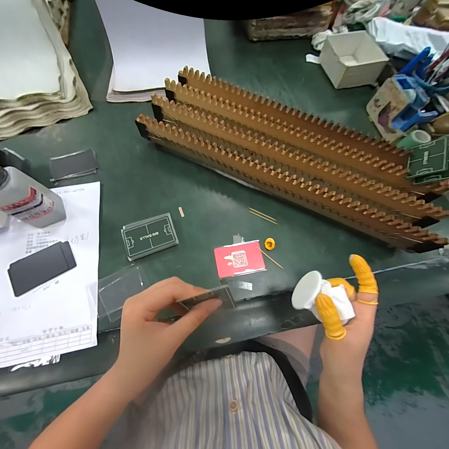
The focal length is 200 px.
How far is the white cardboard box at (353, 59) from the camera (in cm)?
54.8
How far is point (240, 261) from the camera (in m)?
0.357
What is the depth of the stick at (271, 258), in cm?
36.4
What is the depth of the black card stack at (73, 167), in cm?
42.1
